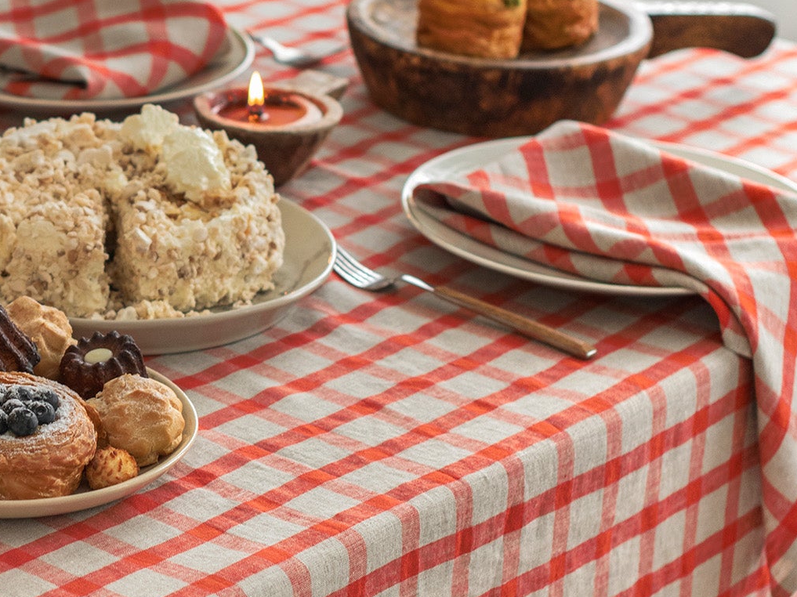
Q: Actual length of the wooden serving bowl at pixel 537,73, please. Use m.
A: 0.27
